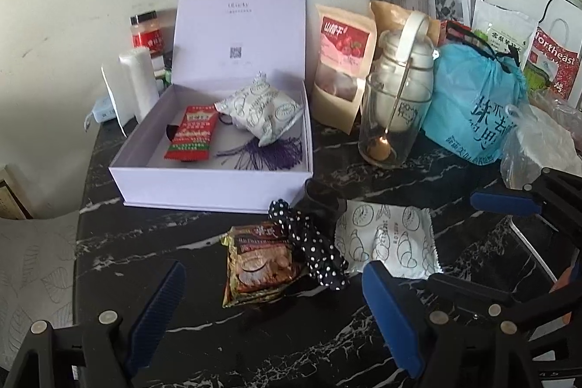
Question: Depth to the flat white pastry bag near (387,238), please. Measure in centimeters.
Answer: 22.3

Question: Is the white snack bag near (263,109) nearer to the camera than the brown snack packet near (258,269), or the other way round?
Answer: brown snack packet

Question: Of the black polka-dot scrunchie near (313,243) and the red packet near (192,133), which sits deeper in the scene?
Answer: red packet

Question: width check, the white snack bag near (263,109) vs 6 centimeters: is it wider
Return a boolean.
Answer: true

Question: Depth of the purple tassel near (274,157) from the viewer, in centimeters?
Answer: 35.2

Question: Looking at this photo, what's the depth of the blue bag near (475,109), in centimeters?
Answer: 29.3

